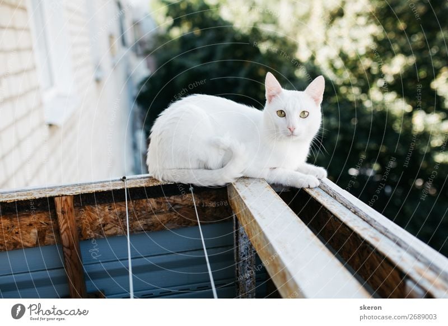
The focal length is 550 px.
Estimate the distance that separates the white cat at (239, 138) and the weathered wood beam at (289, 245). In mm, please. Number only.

500

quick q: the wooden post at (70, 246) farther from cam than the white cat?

nope

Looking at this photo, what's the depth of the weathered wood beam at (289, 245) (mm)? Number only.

898

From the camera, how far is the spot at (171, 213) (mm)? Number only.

1187

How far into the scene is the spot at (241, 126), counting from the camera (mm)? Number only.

1377

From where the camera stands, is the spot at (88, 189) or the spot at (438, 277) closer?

spot at (438, 277)

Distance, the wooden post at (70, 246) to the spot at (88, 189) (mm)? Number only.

123

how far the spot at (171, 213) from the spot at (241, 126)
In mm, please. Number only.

317

